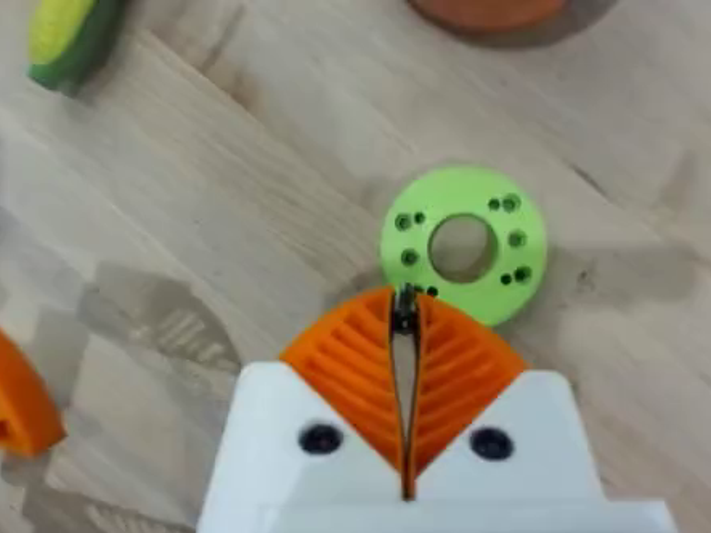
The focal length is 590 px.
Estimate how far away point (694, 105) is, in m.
0.32
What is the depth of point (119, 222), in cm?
34.7
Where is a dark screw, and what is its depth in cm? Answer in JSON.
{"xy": [490, 440], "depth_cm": 14.2}
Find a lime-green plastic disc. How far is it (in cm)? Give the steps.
Pixel: (463, 191)
Opposite edges: (392, 205), (543, 271)
Apparent size = √((543 − 392)² + (271 − 205)²) = 165 px
True size ≈ 8.7 cm
Distance from the camera = focal length × true size ÷ apparent size = 590 × 8.7 ÷ 165 = 31.1 cm
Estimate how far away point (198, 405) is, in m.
0.35
